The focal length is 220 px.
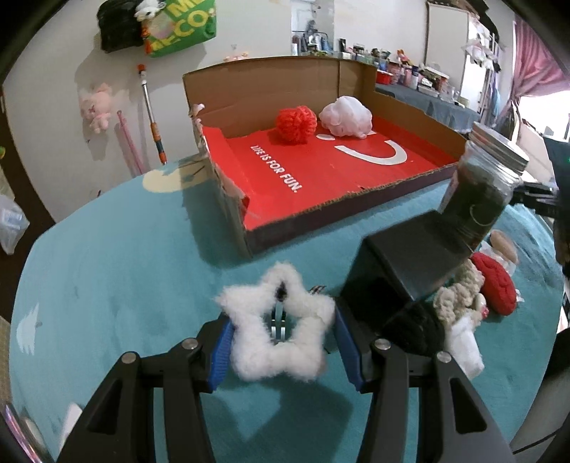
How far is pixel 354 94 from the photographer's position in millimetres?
362

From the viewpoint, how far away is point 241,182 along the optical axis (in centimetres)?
21.2

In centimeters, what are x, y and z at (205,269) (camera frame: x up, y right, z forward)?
(-1.9, -6.7, 17.3)

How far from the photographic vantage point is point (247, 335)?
9.6 cm

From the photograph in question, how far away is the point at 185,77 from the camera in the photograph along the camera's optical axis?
0.225 metres

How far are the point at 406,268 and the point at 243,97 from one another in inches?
13.67

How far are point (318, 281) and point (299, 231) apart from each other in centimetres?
4.4

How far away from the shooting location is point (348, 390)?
111mm

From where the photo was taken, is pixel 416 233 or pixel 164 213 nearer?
pixel 416 233

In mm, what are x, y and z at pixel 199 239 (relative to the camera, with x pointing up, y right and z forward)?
(8, -81, 196)

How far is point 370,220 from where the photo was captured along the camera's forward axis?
0.674 ft

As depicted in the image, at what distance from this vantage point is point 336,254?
179mm

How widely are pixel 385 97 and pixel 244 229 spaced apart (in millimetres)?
403

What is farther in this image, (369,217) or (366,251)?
(369,217)

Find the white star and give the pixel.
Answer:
[276, 335]

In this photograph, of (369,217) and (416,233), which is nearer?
(416,233)

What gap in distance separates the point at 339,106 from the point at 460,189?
251mm

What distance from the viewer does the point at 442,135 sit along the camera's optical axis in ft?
0.847
